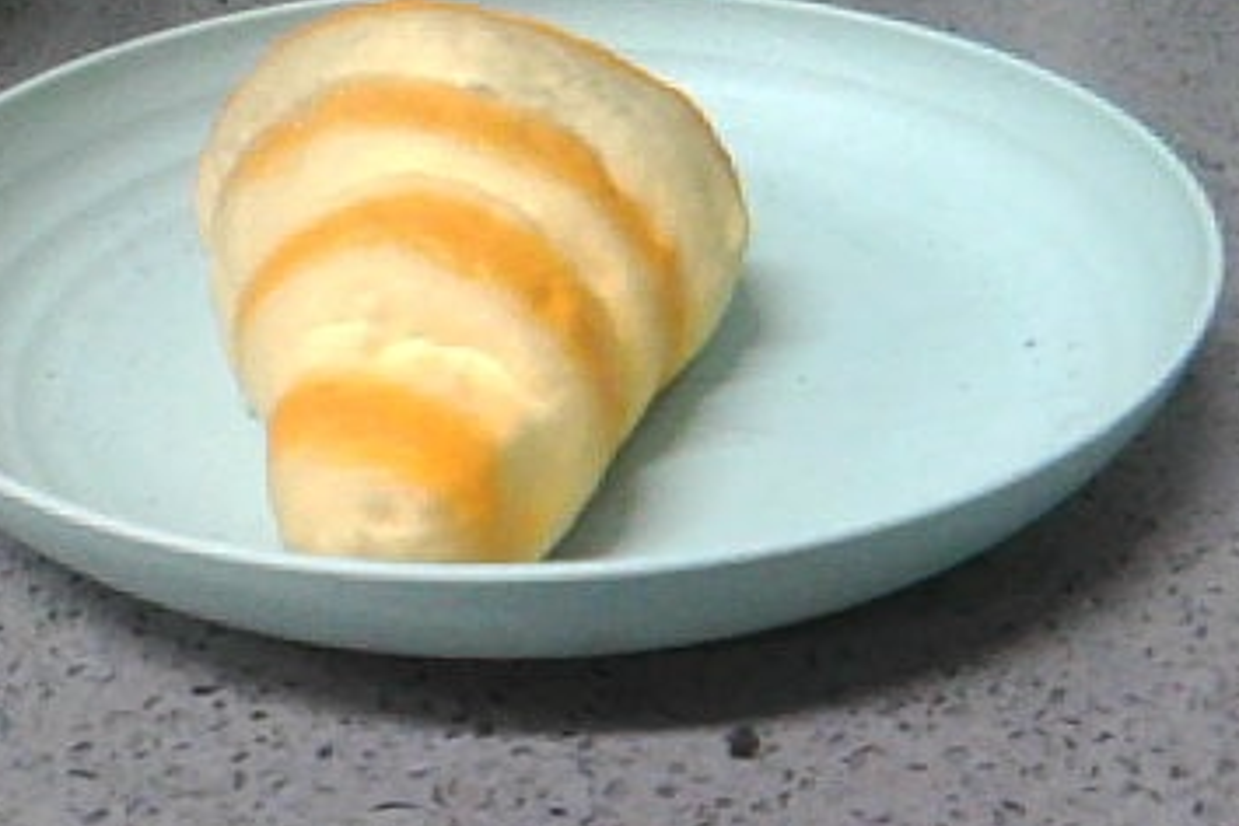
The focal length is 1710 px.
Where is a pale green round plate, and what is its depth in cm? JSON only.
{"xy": [988, 260], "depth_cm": 29.5}
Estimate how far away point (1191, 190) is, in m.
0.26
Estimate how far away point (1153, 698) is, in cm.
21.1
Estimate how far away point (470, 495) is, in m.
0.20
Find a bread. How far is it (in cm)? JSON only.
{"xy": [474, 229], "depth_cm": 21.8}
